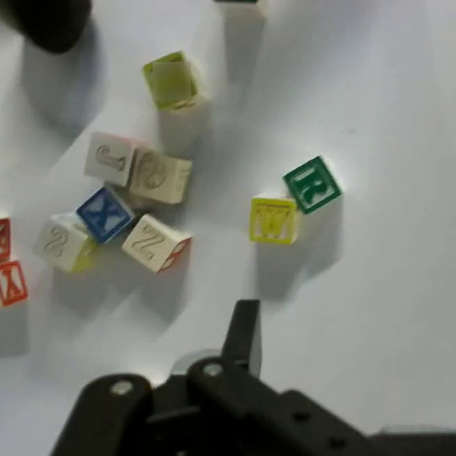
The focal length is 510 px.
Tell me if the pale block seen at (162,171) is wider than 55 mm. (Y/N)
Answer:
N
